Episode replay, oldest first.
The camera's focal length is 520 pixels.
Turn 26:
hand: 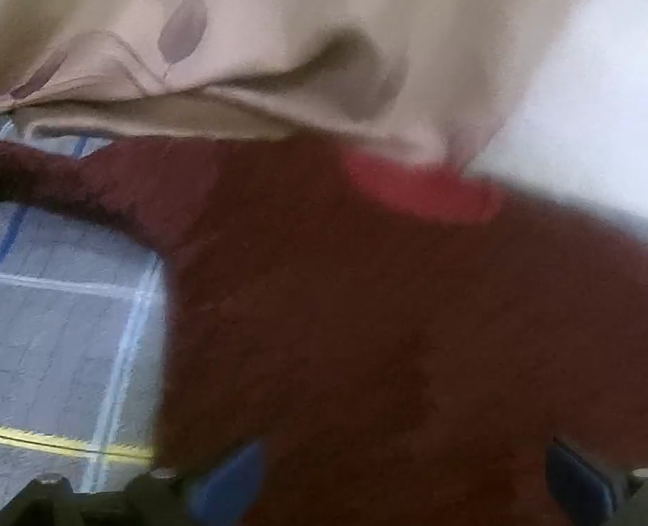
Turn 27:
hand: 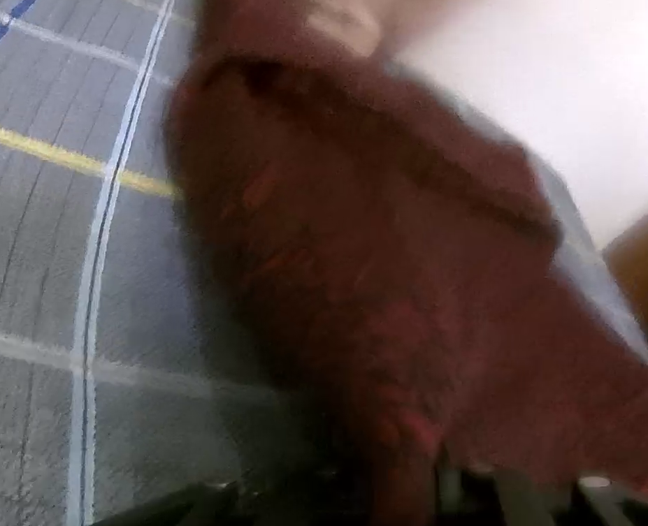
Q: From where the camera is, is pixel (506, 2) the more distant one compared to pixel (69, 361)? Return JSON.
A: {"answer": true}
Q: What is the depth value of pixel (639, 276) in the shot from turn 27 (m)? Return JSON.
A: {"answer_m": 1.036}
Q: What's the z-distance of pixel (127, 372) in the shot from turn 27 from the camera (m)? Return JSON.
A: {"answer_m": 0.172}
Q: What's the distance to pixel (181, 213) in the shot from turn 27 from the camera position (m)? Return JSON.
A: {"answer_m": 0.239}
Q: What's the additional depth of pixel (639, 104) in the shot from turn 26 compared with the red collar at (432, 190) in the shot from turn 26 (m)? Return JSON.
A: {"answer_m": 0.087}
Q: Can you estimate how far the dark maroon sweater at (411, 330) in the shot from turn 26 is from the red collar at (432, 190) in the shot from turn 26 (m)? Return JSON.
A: {"answer_m": 0.217}
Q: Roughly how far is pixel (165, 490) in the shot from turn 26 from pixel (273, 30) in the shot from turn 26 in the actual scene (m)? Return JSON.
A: {"answer_m": 0.494}
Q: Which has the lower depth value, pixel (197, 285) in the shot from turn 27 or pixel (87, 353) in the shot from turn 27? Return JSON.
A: {"answer": "pixel (87, 353) in the shot from turn 27"}
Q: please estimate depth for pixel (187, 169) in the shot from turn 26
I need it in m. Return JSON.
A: {"answer_m": 0.374}
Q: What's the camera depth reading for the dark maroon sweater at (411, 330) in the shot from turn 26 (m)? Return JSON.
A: {"answer_m": 0.283}
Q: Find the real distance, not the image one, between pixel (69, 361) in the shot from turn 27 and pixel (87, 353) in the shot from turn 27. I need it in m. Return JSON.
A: {"answer_m": 0.008}
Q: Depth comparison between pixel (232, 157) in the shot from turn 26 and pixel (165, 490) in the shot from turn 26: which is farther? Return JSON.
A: {"answer": "pixel (232, 157) in the shot from turn 26"}
